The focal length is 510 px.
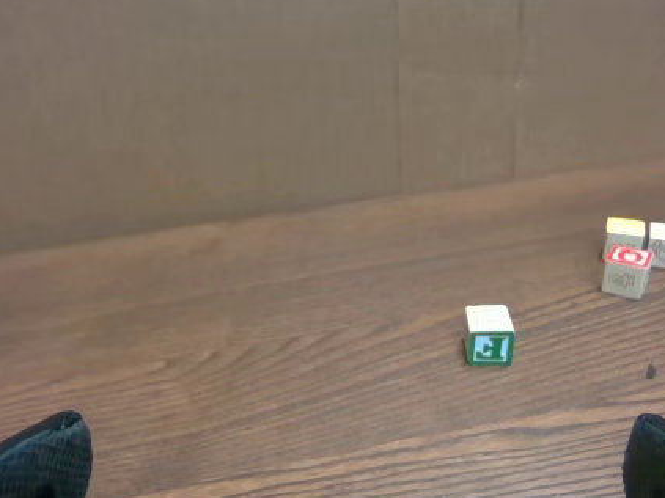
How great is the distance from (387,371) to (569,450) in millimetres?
125

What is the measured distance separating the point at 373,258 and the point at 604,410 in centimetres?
25.2

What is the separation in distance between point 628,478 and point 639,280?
0.364m

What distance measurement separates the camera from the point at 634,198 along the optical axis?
0.557m

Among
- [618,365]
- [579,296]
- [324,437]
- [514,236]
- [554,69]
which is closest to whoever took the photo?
[324,437]

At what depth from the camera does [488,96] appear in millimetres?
604

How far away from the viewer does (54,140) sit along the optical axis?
58.0cm

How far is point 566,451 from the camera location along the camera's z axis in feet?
0.919

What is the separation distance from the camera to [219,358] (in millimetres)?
390

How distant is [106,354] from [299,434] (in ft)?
0.621

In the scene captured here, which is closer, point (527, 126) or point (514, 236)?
point (514, 236)

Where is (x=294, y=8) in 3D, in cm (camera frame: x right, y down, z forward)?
(-3.9, -25.2, 54.2)

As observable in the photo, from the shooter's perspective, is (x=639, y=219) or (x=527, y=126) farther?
(x=527, y=126)

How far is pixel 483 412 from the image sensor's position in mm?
313

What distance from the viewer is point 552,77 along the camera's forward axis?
0.603m

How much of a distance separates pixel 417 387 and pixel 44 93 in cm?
49.8

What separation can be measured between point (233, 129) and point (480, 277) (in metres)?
0.326

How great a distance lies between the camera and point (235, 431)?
1.062ft

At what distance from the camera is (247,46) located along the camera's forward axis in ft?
1.817

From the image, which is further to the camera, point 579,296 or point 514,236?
point 514,236

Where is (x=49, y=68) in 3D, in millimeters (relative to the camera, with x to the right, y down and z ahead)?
(-296, -189, 547)

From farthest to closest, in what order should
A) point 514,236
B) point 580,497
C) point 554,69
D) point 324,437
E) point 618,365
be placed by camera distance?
point 554,69, point 514,236, point 618,365, point 324,437, point 580,497

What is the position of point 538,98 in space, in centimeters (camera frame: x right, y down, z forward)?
(25.0, -18.3, 61.3)
